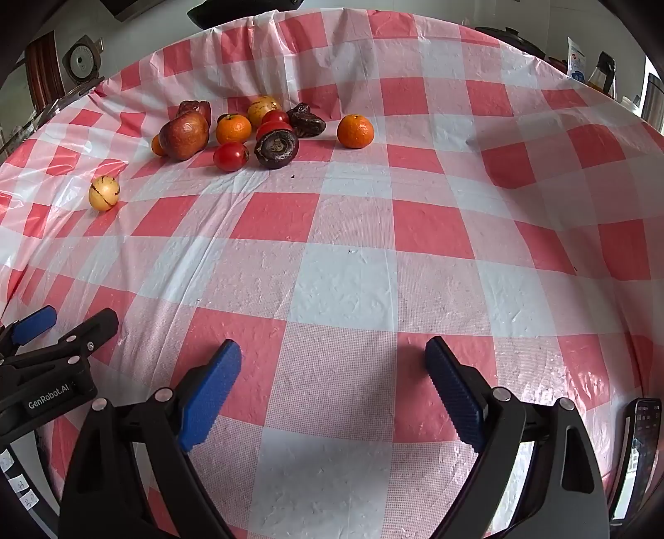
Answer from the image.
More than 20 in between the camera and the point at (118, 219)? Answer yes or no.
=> No.
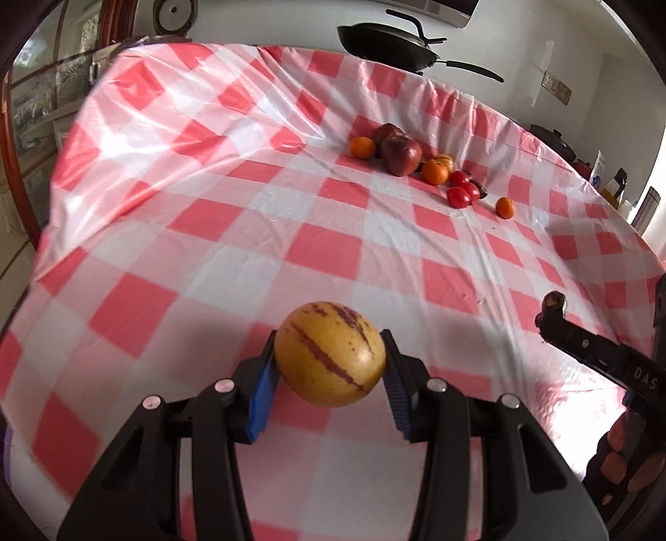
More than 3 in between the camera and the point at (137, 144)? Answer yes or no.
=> Yes.
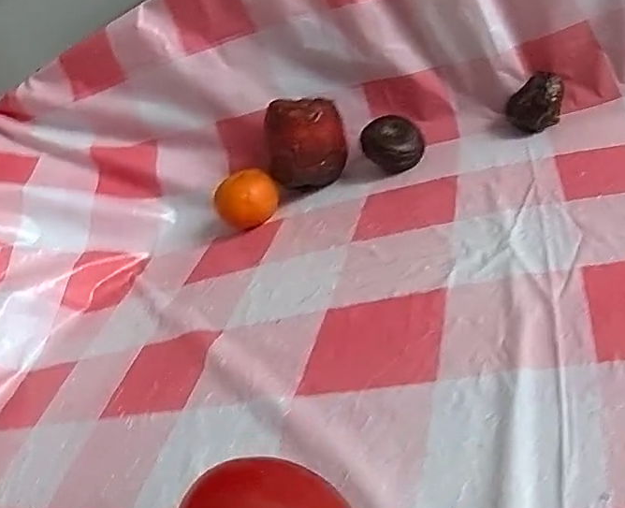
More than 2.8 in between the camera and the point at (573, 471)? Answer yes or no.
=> Yes.
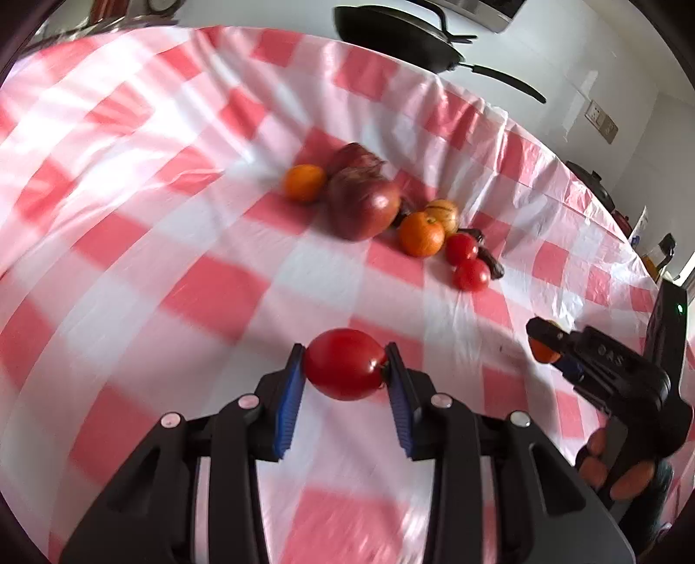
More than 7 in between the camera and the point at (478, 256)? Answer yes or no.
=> Yes.
